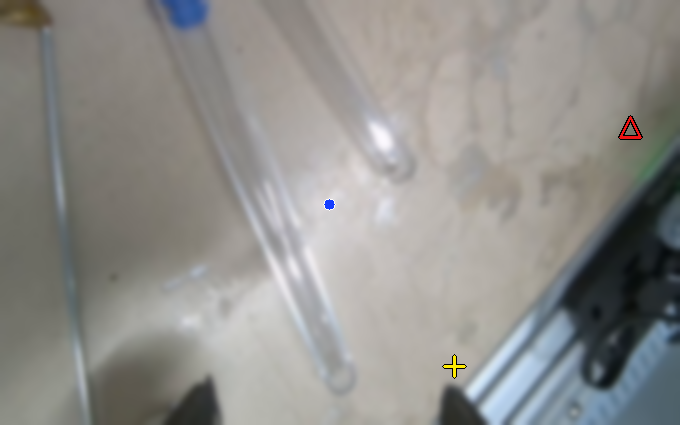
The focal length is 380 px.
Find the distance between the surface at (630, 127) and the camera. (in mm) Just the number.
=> 212
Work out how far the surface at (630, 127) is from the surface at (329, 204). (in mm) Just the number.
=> 181
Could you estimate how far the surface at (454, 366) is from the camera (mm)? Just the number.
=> 198
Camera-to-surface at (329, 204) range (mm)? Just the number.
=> 147
